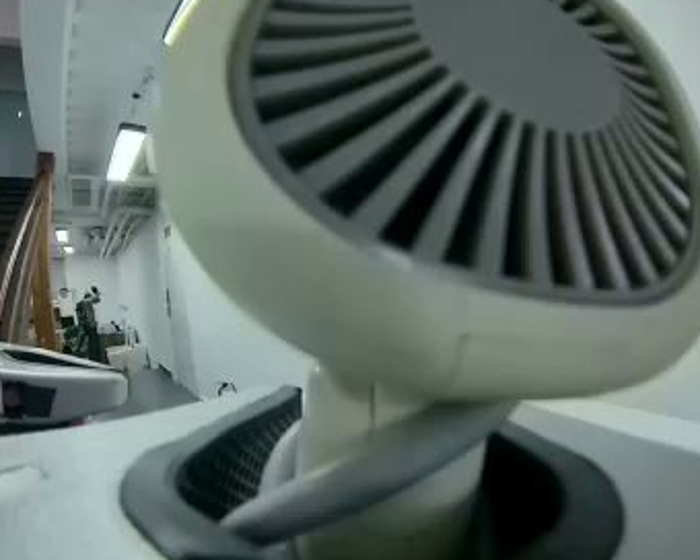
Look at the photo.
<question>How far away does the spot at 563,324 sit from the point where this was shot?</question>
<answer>The camera is 42 mm from the spot at 563,324.</answer>
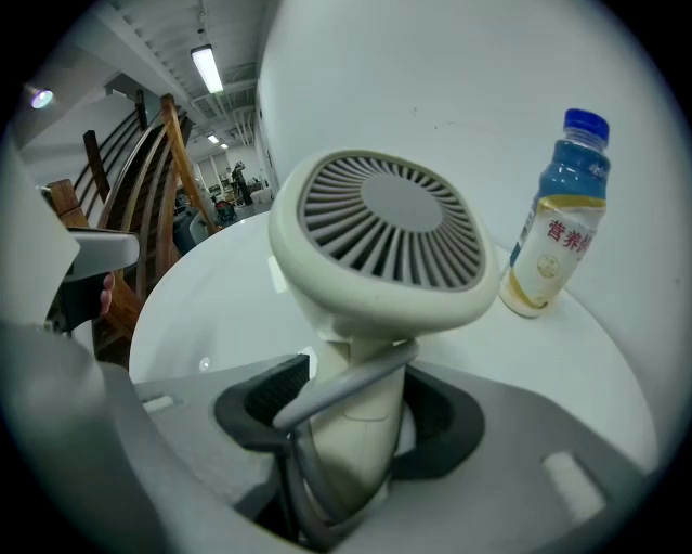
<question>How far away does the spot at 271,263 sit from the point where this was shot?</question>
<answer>The camera is 253 mm from the spot at 271,263.</answer>
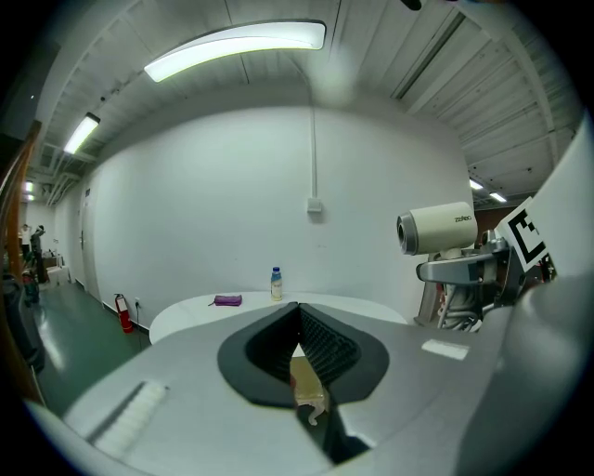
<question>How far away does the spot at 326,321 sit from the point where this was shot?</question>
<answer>The camera is 79 mm from the spot at 326,321.</answer>
